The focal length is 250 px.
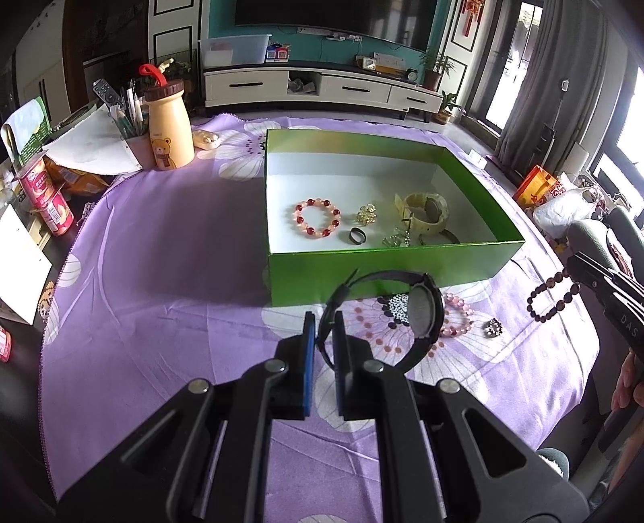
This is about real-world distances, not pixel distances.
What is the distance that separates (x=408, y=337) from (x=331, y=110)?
2.01 meters

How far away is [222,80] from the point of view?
1.31 metres

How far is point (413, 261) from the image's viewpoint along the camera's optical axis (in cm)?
19.3

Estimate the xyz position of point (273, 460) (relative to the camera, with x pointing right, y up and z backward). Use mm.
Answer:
(-35, -150, -132)

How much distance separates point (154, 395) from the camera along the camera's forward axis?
0.14 meters

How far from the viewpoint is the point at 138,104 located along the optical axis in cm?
28.0

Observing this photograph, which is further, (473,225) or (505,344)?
(473,225)

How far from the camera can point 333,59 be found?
1.64 m

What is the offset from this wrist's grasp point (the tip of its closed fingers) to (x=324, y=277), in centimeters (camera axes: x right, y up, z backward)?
(0.2, 1.7, -5.8)

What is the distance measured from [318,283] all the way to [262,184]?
0.639ft

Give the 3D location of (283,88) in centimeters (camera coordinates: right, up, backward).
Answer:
(-27.9, 122.4, -150.9)

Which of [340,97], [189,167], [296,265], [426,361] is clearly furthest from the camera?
[340,97]

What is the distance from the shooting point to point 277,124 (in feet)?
1.53

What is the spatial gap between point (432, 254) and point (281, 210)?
0.18 m

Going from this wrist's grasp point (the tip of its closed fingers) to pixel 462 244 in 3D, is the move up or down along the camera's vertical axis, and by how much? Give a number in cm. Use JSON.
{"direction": "up", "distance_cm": 4.4}

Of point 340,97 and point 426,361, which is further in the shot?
point 340,97

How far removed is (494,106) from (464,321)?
324.9 centimetres

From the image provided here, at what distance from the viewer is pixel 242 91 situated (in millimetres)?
1429

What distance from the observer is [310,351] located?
3.62 inches

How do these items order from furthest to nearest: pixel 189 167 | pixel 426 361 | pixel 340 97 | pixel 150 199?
pixel 340 97
pixel 189 167
pixel 150 199
pixel 426 361

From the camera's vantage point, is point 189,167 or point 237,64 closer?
point 189,167

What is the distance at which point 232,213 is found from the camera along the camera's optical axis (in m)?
0.28

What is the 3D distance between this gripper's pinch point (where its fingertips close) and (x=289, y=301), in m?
0.08

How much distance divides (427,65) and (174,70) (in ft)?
7.34

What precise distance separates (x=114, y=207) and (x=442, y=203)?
456 mm

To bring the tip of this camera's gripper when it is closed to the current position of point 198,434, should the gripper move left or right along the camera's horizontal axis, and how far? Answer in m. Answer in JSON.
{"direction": "left", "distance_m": 0.032}

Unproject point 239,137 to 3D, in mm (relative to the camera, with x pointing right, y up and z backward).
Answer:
(-156, 223, -414)
